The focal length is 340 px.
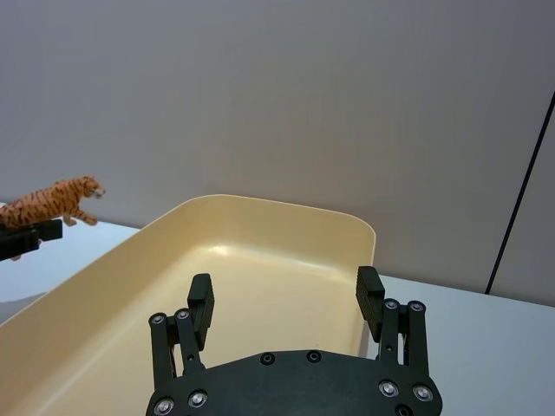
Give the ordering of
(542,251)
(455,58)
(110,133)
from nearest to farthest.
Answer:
(455,58), (542,251), (110,133)

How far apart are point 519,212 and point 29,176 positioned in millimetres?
708

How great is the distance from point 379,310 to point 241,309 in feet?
0.839

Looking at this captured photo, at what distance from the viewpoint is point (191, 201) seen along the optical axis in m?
0.456

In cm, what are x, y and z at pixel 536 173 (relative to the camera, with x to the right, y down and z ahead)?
(27.1, -3.6, 35.5)

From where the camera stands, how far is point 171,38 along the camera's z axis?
1.295 feet

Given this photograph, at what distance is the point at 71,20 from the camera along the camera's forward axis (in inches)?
16.42

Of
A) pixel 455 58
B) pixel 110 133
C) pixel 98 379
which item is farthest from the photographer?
pixel 110 133

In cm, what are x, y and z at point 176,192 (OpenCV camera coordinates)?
(-14.9, -2.2, 49.3)

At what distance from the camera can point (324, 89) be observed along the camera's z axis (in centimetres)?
37.6

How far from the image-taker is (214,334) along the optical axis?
35.2cm

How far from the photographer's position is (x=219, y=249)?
0.476 meters

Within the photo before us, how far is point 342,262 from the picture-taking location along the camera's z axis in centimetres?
43.6

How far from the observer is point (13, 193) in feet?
1.910

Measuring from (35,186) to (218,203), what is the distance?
1.120ft

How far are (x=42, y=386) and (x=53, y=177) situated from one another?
0.365 m

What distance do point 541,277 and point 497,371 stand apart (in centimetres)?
14.9

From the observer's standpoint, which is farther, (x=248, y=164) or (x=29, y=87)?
(x=29, y=87)

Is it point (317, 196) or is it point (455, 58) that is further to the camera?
point (317, 196)

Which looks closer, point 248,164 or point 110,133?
point 248,164

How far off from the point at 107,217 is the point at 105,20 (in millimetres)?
287

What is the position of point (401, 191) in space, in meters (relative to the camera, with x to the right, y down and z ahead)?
(0.145, -0.019, 0.405)

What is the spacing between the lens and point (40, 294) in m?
0.408
